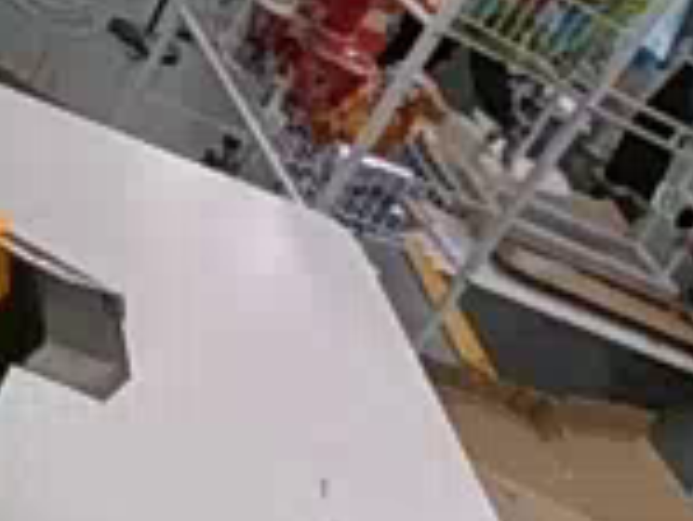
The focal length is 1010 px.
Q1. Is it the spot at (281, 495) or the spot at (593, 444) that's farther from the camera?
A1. The spot at (593, 444)

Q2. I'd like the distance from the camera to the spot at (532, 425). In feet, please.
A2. 8.4 ft

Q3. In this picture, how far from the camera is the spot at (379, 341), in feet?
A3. 2.6 ft

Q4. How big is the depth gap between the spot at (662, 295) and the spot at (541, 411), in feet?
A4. 5.7 ft

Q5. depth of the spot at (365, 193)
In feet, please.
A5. 4.4 ft

